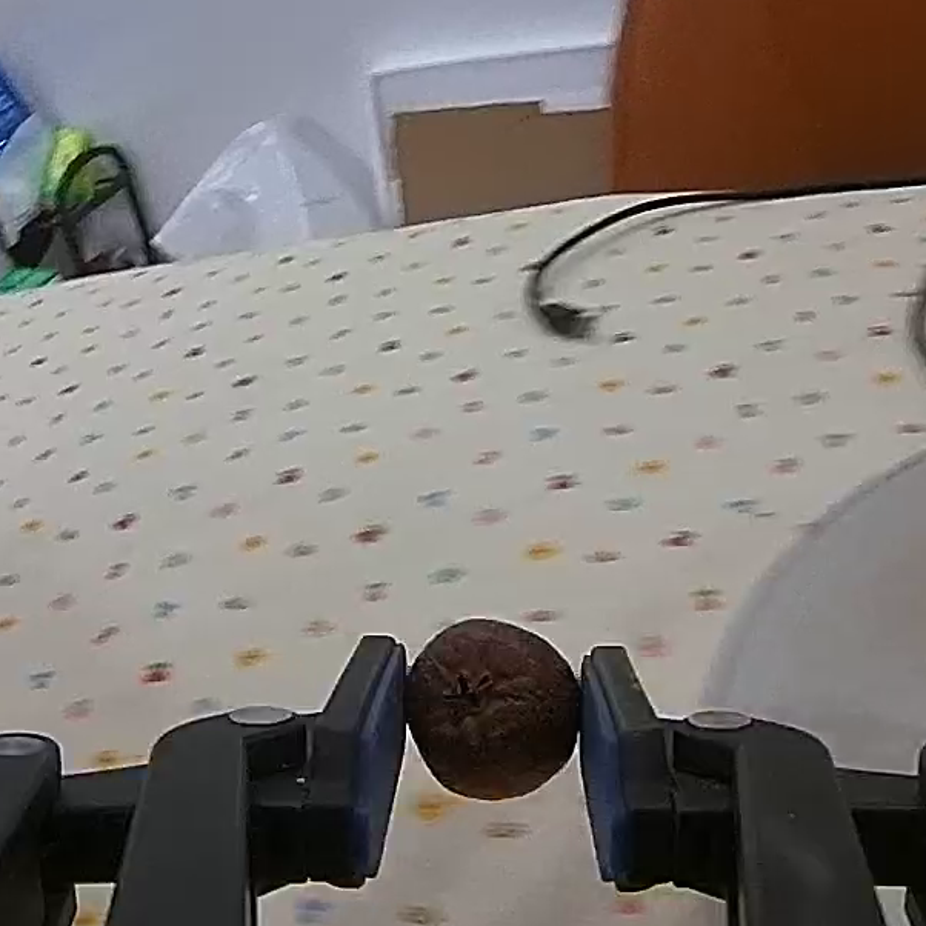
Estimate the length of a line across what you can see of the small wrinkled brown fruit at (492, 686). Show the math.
True size: about 2.2 cm
Edges: (492, 620), (492, 802)
Apparent size = 802 - 620 = 182 px
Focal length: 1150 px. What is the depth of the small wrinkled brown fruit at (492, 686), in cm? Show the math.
Depth = focal length * true size / apparent size = 1150 * 2.2 / 182 = 13.9 cm
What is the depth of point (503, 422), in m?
0.365
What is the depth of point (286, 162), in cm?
165.9
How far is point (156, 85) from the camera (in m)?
1.821
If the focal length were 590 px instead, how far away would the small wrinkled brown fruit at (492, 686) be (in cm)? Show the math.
Depth = focal length * true size / apparent size = 590 * 2.2 / 182 = 7.1 cm
